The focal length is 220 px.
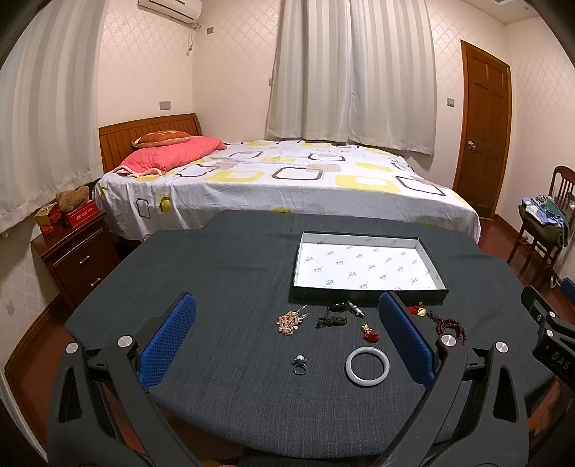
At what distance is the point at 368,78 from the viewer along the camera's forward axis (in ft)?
5.133

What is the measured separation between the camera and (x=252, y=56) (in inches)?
67.20

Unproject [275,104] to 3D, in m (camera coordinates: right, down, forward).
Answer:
(-0.114, -1.225, 1.881)

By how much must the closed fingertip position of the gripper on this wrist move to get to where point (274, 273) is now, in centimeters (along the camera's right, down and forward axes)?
(-3.0, 5.5, 34.7)

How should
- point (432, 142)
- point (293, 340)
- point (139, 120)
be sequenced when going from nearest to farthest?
point (293, 340) → point (139, 120) → point (432, 142)

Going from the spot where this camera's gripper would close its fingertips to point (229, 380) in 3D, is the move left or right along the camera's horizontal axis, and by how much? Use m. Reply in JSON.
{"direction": "left", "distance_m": 0.083}

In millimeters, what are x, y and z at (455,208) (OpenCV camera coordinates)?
(660, -92, 683)

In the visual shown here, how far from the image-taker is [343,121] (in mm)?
1818

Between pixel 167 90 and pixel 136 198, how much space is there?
1413 millimetres

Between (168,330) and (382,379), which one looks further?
(382,379)

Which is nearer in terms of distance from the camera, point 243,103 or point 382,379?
point 382,379

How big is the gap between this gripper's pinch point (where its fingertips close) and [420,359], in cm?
8.6

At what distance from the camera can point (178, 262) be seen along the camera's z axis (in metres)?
0.504

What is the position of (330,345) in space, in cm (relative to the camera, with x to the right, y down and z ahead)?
(6.9, 18.2, 31.9)

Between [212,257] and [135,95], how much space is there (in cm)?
174.2

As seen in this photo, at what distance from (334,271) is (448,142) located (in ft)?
7.333

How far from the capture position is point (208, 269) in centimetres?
48.4

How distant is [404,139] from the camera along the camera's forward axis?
1.763m

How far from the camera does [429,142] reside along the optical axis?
172.5 cm

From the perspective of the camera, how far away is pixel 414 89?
4.953ft

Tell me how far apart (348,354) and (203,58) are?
108.03 inches

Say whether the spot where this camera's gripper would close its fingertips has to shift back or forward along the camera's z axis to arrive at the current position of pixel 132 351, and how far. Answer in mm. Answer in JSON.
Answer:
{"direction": "back", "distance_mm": 70}

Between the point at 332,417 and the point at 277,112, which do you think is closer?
the point at 332,417

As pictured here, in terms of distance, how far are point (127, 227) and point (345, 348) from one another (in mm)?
1234

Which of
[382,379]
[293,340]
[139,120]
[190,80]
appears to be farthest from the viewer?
[190,80]

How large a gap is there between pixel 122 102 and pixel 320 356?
1.967m

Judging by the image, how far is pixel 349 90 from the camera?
5.476ft
